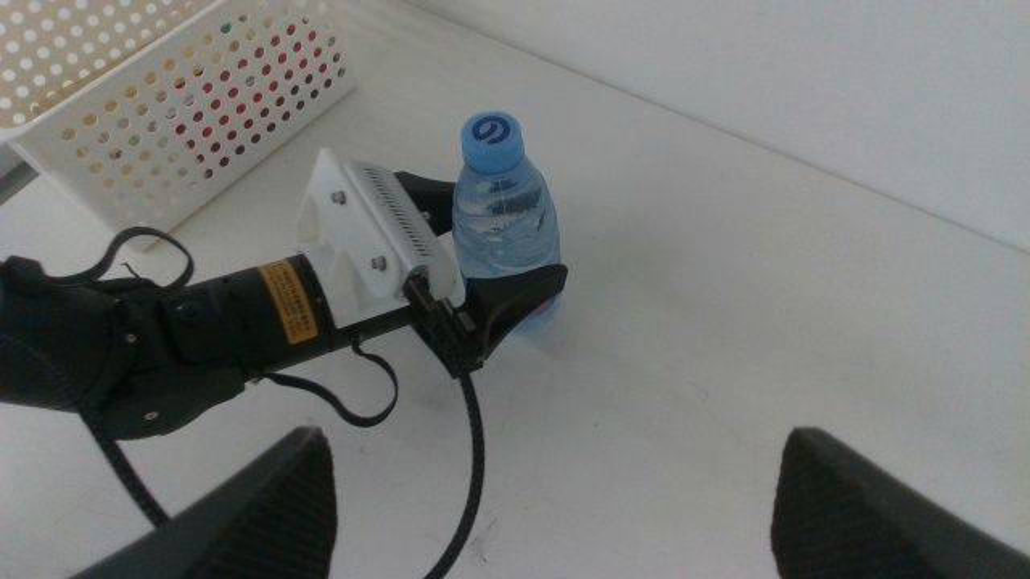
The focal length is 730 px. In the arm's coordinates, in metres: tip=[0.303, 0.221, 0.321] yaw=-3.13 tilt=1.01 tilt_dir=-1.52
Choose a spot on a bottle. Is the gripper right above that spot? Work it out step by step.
Bottle: at (507, 217)
Spot straight below the gripper: below the image
Gap right in the image: about -0.020 m
Gap up in the image: about 0.229 m
Image right, in the arm's axes = (cos(yaw), sin(yaw)) = (cos(-3.13), sin(-3.13)) = (-1.000, -0.012)
Image up, in the arm's axes = (-sin(yaw), cos(yaw)) = (0.012, -1.000)
Move = gap right * image right + gap up * image up = -0.020 * (-1.000, -0.012) + 0.229 * (0.012, -1.000) = (0.023, -0.229) m
Target = tip + move = (0.303, 0.221) + (0.023, -0.229) = (0.326, -0.008) m
Length of the move = sqrt(0.023^2 + (-0.229)^2) = 0.230 m
Lined up (within 0.02 m)? 0.230 >= 0.02, so no
